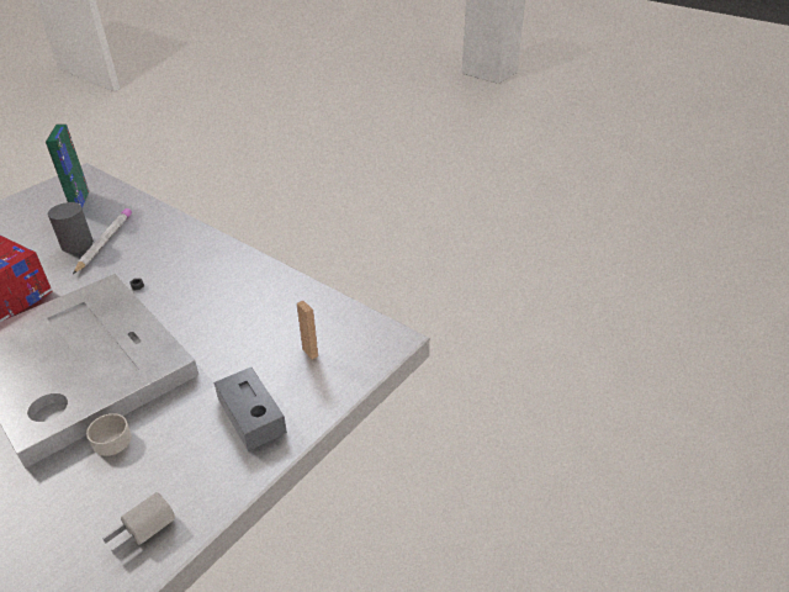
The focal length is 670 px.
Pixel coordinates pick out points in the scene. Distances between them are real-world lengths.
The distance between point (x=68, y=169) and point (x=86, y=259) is 5.5 in.
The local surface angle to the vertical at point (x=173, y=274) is 90 degrees.
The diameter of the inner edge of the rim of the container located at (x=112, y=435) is 1.2 in.
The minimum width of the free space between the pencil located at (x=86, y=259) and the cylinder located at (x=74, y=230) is 0.3 in.
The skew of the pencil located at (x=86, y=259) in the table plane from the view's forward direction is 10 degrees.
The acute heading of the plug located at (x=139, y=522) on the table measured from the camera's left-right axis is 46 degrees.
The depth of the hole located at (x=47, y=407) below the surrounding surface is 0.5 in.
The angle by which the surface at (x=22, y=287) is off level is 90 degrees.
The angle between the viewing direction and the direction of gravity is 51 degrees.
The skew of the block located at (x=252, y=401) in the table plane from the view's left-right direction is 57 degrees.
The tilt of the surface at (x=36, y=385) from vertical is 90 degrees.
